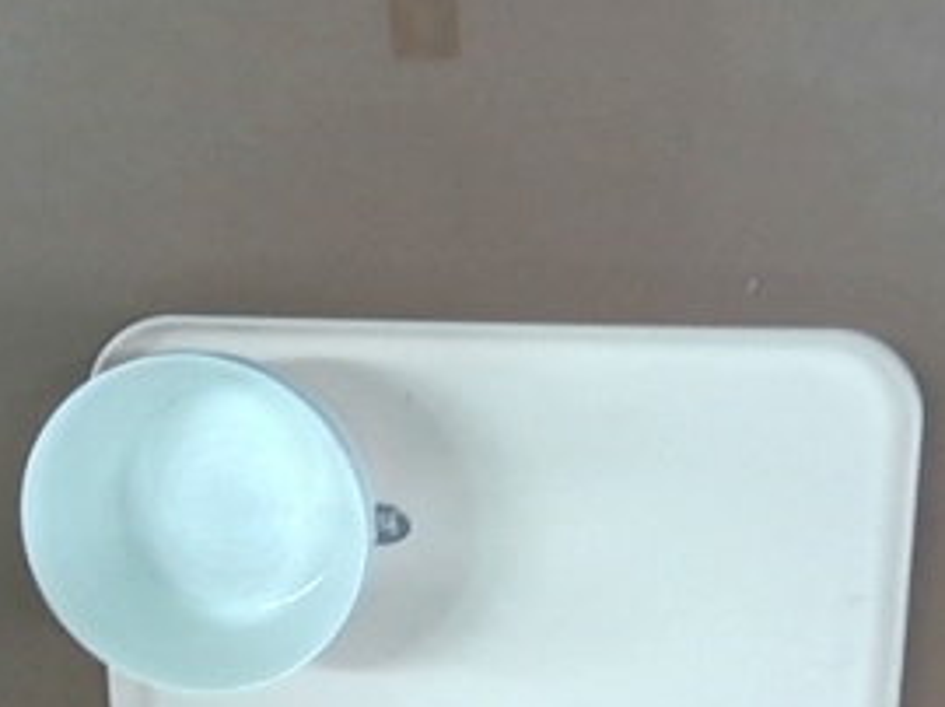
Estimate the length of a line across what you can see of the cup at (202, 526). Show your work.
Actual span ≈ 12.1 cm
Opposite edges: (46, 422), (346, 622)
Span in pixels = √((346 − 46)² + (622 − 422)²) = 361 px
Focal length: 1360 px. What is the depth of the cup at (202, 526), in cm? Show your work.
Depth = focal length × actual span ÷ span in pixels = 1360 × 12.1 ÷ 361 = 45.6 cm
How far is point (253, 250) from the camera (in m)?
0.493
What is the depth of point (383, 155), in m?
0.483
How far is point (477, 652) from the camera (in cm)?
53.1
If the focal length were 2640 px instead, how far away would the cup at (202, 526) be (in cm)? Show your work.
Depth = focal length × actual span ÷ span in pixels = 2640 × 12.1 ÷ 361 = 88.5 cm
